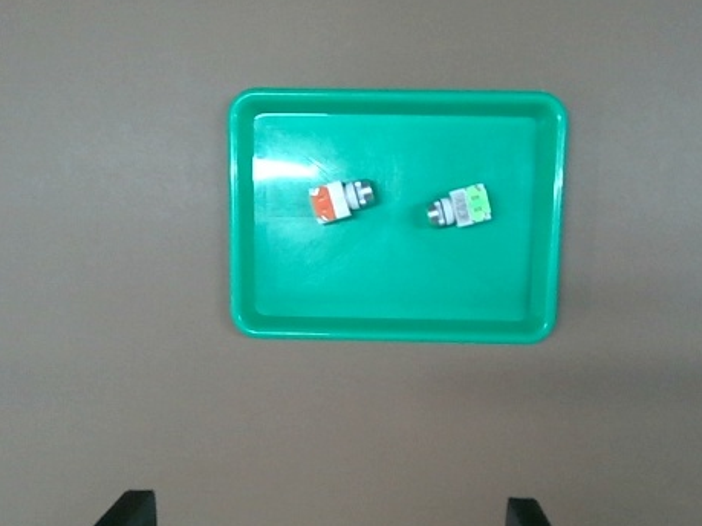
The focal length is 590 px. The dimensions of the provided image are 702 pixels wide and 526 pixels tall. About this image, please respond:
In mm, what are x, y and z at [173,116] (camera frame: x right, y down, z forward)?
(-185, -151, 635)

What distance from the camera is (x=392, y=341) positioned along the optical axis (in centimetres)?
64.1

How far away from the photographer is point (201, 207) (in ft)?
2.10

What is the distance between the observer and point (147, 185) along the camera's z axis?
64.2 cm

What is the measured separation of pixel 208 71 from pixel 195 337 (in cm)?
28.1

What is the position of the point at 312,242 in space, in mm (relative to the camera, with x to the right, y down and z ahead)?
(-40, -21, 637)

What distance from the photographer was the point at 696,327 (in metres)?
0.62

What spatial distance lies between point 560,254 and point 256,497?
1.421ft

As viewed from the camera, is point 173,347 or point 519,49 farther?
point 173,347

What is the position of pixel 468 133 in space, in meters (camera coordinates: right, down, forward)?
(0.122, -0.132, 0.619)

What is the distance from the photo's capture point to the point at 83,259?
25.65 inches

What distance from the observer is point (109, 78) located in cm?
63.6

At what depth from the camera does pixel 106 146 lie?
64.1cm

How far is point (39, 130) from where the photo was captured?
2.113 feet

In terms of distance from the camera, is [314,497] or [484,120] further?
[314,497]

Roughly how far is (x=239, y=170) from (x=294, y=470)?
334 millimetres

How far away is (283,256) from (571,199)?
0.31 metres

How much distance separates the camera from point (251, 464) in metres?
0.66

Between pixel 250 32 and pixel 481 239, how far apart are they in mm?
319

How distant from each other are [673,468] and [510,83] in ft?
1.51
